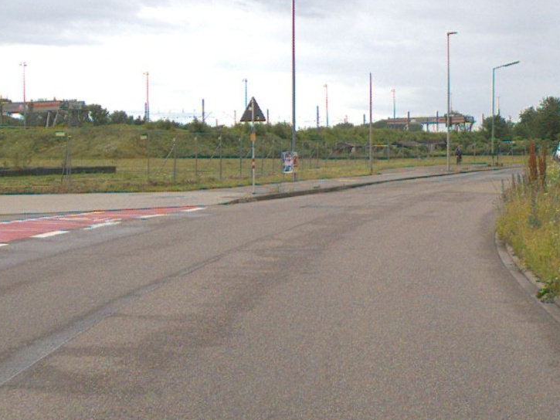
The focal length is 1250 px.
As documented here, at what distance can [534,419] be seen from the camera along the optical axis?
6.70 meters

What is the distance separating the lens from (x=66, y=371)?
8.01 meters

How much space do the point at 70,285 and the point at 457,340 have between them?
16.6 ft

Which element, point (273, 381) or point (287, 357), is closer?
point (273, 381)

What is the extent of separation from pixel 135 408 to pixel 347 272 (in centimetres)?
763

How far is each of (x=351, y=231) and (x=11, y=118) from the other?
21440 mm

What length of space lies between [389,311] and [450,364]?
2.70 m

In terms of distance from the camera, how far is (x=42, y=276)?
13.9 m

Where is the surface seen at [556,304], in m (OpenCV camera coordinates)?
(2.55, 0.84, 11.48)

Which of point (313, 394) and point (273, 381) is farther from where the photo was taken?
point (273, 381)

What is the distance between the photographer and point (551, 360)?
27.8ft

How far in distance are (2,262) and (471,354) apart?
838cm

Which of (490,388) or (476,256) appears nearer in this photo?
(490,388)

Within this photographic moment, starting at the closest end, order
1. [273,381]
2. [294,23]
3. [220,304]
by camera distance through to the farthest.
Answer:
[273,381]
[220,304]
[294,23]

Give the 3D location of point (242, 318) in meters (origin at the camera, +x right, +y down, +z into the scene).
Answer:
(-0.32, 0.87, 10.60)

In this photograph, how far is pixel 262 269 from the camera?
1461cm

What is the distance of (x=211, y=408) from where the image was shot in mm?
7039

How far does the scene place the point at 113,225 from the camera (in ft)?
72.8

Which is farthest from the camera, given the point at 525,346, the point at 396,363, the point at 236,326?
the point at 236,326

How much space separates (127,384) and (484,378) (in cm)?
224

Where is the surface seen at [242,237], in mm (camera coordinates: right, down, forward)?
(-584, 404, 19717)

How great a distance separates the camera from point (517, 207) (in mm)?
19848

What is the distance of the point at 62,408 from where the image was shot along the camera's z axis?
22.6 feet
